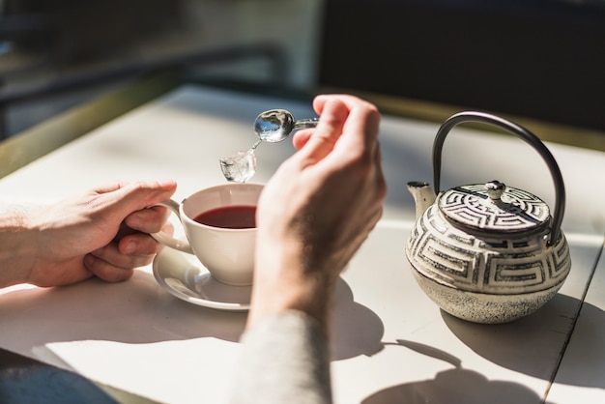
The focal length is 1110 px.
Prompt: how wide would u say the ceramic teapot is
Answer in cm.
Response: 17.4

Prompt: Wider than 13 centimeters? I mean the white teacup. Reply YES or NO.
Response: NO

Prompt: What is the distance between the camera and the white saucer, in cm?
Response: 100.7

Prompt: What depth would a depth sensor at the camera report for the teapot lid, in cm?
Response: 92.6

